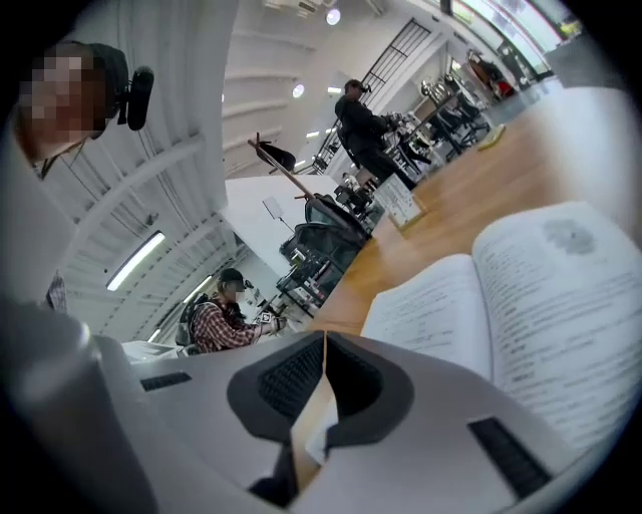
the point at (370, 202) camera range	151.6 inches
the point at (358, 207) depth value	146.3 inches
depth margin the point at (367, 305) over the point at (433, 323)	5.8 inches
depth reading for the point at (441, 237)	9.7 inches
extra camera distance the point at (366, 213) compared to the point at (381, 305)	140.1 inches
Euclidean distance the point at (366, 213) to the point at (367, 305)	152.4 inches
